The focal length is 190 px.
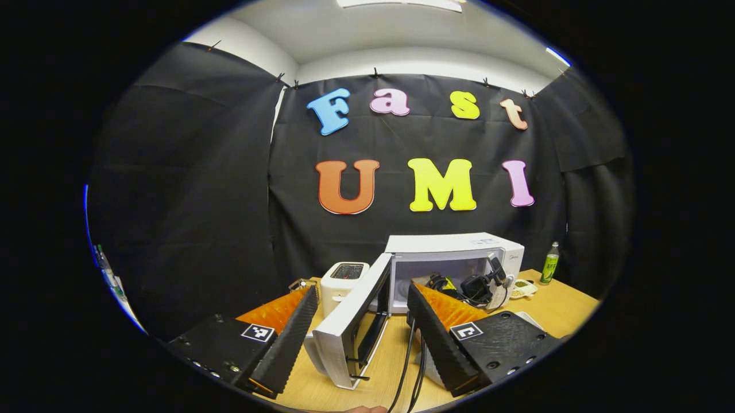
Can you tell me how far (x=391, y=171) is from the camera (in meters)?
0.88

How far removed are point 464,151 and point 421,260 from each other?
2.464 ft

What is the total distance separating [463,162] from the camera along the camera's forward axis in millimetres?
823

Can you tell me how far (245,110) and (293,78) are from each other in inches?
21.88

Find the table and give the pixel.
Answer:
[552,310]

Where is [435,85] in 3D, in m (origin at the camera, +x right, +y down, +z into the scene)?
(0.443, -0.879, 0.834)

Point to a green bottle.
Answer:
(550,264)

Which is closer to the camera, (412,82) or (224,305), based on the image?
(224,305)

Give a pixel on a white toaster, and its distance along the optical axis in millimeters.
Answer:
(343, 281), 434 millimeters

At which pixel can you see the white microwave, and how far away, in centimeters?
[459,246], 44.1 centimeters

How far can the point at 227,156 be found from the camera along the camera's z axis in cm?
62.7

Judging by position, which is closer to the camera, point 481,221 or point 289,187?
point 481,221

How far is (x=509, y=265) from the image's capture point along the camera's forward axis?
1.170ft

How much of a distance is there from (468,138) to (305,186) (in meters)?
0.93

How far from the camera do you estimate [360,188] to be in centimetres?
88.2

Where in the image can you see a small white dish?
[523, 288]

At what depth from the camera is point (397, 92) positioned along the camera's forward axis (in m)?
0.87

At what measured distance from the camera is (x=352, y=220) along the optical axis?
2.878 ft

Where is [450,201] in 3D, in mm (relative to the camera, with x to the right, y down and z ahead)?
(417, -41, 825)

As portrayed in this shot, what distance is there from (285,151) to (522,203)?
4.396 feet

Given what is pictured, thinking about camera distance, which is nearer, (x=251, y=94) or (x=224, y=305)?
(x=224, y=305)

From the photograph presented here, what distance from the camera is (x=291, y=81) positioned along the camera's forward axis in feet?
2.96
